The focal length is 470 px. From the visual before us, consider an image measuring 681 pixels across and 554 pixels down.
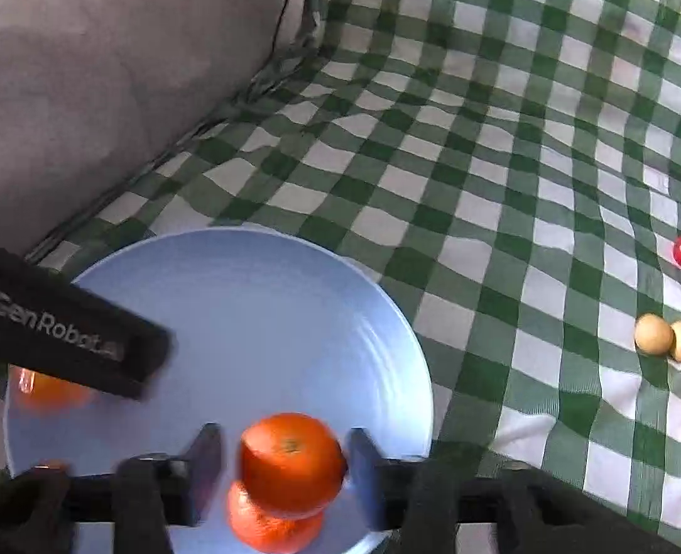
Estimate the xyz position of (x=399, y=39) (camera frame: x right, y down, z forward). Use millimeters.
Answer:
(73, -270, 484)

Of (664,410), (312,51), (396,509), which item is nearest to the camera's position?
(396,509)

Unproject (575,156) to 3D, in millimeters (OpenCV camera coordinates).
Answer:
(231, -121, 410)

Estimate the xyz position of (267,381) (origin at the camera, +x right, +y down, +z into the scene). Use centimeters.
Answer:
(-3.5, 5.0, 22.0)

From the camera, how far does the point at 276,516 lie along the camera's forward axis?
119 mm

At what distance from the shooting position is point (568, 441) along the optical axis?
0.218 meters

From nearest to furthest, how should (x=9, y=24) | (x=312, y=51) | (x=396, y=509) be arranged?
(x=396, y=509) < (x=9, y=24) < (x=312, y=51)

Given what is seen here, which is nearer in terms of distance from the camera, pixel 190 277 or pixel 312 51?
pixel 190 277

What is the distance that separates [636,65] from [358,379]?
0.461 m

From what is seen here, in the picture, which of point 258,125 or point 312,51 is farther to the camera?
point 312,51

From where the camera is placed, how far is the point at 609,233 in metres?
0.339

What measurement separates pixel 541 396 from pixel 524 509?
0.183m

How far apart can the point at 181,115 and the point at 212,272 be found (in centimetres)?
16.1

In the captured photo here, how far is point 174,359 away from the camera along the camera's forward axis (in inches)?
8.69

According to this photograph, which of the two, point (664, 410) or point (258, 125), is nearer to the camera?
point (664, 410)

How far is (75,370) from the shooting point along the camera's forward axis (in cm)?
10.4

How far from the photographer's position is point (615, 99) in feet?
1.397

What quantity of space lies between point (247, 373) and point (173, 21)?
0.256 metres

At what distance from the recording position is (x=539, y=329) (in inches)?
10.63

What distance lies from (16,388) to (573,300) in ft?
1.079

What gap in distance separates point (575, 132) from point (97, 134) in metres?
0.438

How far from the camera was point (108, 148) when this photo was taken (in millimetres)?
275

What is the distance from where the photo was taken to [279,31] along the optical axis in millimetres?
418
